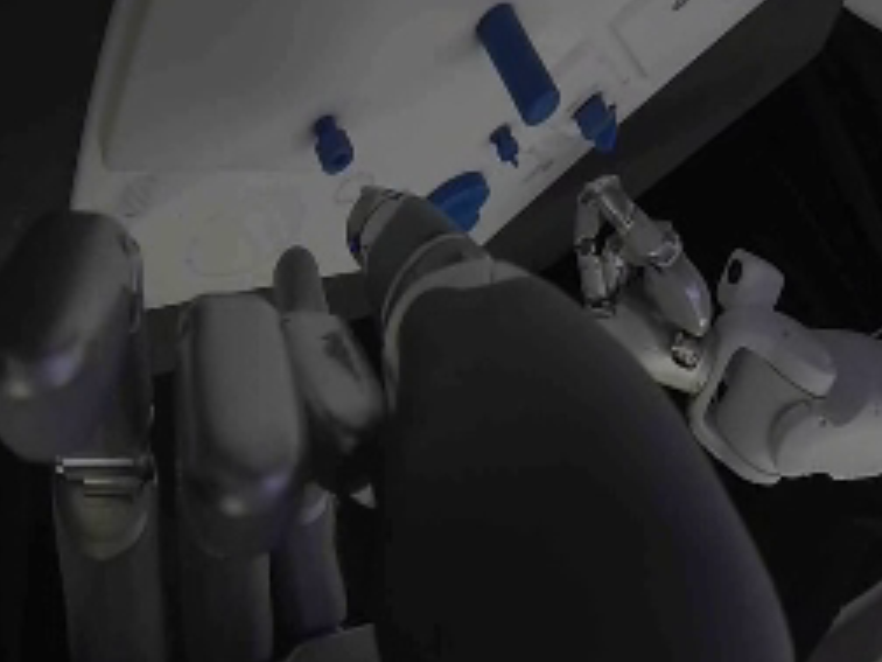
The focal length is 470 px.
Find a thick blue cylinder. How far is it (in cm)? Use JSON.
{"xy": [502, 29], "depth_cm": 15.8}
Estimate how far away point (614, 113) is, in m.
0.313
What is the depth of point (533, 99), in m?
0.157
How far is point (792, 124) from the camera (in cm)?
92.9
